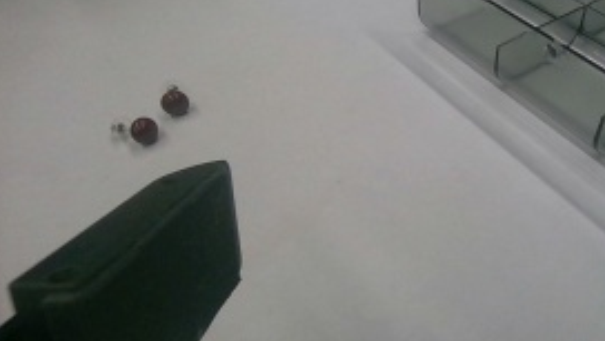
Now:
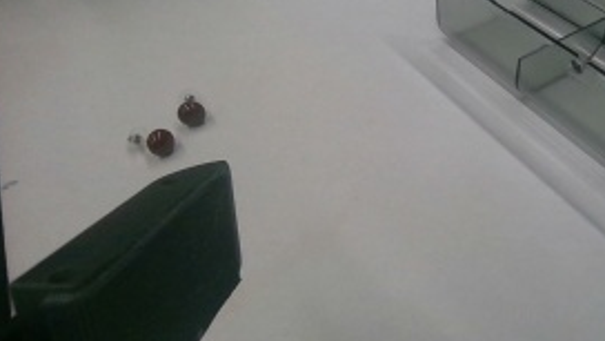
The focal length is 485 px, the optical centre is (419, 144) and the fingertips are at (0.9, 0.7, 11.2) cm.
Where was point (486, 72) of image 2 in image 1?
[466, 62]
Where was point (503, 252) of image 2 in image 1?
[485, 233]
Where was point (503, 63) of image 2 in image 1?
[483, 53]
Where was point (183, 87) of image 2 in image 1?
[166, 78]
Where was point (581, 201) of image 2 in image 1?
[560, 182]
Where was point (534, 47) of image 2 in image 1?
[513, 35]
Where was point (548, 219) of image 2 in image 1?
[528, 200]
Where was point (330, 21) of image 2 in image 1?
[313, 15]
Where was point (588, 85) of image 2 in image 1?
[565, 71]
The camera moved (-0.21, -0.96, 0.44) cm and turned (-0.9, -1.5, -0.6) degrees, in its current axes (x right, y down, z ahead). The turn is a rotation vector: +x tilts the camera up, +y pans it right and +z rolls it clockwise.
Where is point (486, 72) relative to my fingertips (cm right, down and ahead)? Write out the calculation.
Match in image 1: (466, 62)
Lens distortion: small
Without the rotation = (466, 62) rotated by (0.9, 1.5, 0.6) degrees = (480, 54)
Parallax in y = 54 - 72 = -18 px
Pixels from centre = 54 - 144 = -90 px
Depth = (focal length × move down - pixels from centre × move ahead) / parallax = (485 × (-0.96) - (-90) × 0.44) / (-18) = (-465.6 - (-39.6)) / (-18) = -426 / (-18) = 23.7 cm
Right of the camera = (x - centre x) × depth / focal length = (486 - 419) × 23.7 / 485 = 3.3 cm
Down from the camera = (y - centre y) × depth / focal length = (72 - 144) × 23.7 / 485 = -3.5 cm
Offset = (right, down, depth) - fingertips = (3.3, -3.5, 23.7) - (0.9, 0.7, 11.2) = (2.4, -4.2, 12.5) cm
Between the fingers? no
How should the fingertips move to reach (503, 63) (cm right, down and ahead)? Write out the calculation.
Match in image 1: (483, 53)
Lens distortion: small
Without the rotation = (483, 53) rotated by (0.9, 1.5, 0.6) degrees = (497, 45)
Parallax in y = 45 - 63 = -18 px
Pixels from centre = 45 - 144 = -99 px
Depth = (focal length × move down - pixels from centre × move ahead) / parallax = (485 × (-0.96) - (-99) × 0.44) / (-18) = (-465.6 - (-43.56)) / (-18) = -422.04 / (-18) = 23.4 cm
Right of the camera = (x - centre x) × depth / focal length = (503 - 419) × 23.4 / 485 = 4.1 cm
Down from the camera = (y - centre y) × depth / focal length = (63 - 144) × 23.4 / 485 = -3.9 cm
Offset = (right, down, depth) - fingertips = (4.1, -3.9, 23.4) - (0.9, 0.7, 11.2) = (3.2, -4.6, 12.2) cm
Between the fingers? no
